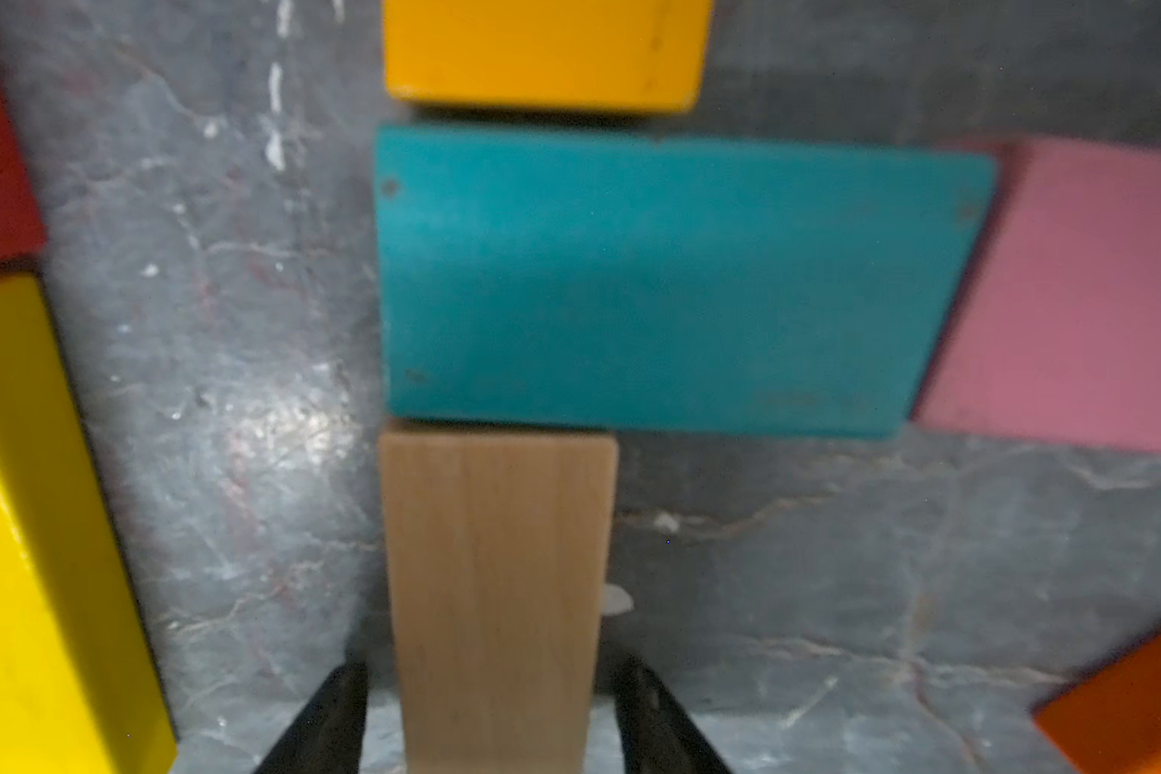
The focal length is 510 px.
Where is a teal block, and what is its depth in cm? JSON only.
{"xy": [665, 282], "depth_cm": 5.3}
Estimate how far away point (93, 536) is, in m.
0.079
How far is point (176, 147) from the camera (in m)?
0.062
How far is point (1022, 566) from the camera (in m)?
0.085
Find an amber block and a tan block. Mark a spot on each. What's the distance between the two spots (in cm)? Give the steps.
Amber block: pixel (547, 23), depth ≈ 4.5 cm
Tan block: pixel (495, 612), depth ≈ 7.3 cm
Difference across the image ≈ 6.0 cm
Depth difference = 7.3 - 4.5 = 2.8 cm
Distance = √(difference across the image² + depth difference²) = √(6.0² + 2.8²) = 6.6 cm
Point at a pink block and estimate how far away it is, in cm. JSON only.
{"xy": [1106, 298], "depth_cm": 5.4}
